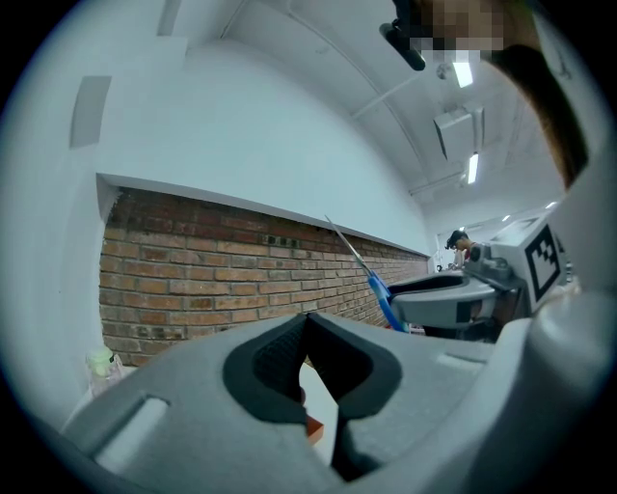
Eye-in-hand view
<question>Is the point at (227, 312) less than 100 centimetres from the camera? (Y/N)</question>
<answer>Y</answer>
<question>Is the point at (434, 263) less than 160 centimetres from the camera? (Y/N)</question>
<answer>N</answer>
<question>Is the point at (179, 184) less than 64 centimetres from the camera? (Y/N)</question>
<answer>Y</answer>
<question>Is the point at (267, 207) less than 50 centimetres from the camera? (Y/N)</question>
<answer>N</answer>
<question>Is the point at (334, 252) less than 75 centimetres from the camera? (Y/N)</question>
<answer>N</answer>
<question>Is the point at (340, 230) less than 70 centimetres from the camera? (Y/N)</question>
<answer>N</answer>
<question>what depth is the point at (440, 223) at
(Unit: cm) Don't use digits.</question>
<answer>Three hundred seventy-nine centimetres</answer>
